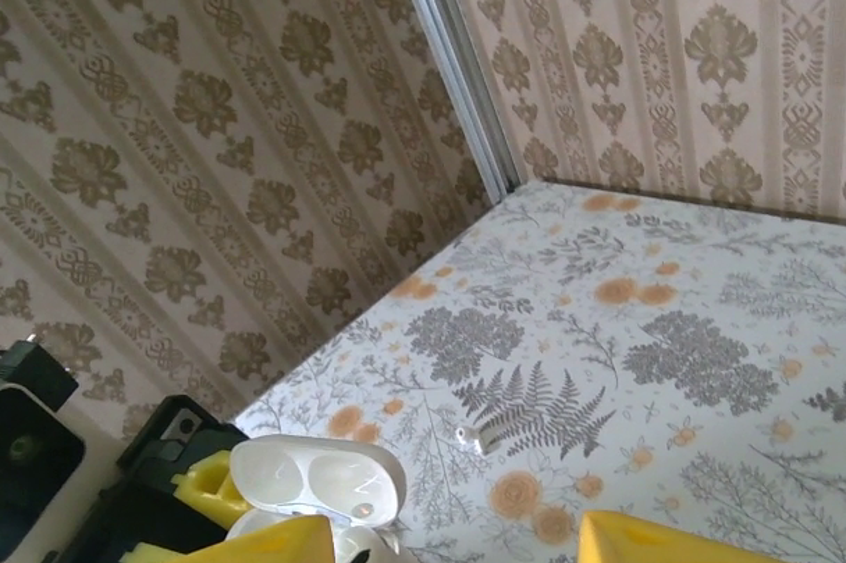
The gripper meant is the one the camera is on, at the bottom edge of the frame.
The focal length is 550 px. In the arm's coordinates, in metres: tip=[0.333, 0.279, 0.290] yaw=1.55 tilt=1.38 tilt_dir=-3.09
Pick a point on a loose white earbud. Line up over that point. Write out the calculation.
Loose white earbud: at (473, 441)
Spot straight below the gripper: below the image
Offset right in the image: about -0.083 m
Offset up in the image: about 0.267 m
Image right, in the arm's axes = (cos(yaw), sin(yaw)) = (cos(1.55), sin(1.55)) = (0.021, 1.000)
Image up, in the arm's axes = (-sin(yaw), cos(yaw)) = (-1.000, 0.021)
Move = offset right * image right + offset up * image up = -0.083 * (0.021, 1.000) + 0.267 * (-1.000, 0.021) = (-0.269, -0.077) m
Goal = tip + move = (0.333, 0.279) + (-0.269, -0.077) = (0.064, 0.202) m
Length of the move = sqrt((-0.269)^2 + (-0.077)^2) = 0.280 m
Lined up before the move (within 0.02 m)? 0.280 >= 0.02, so no
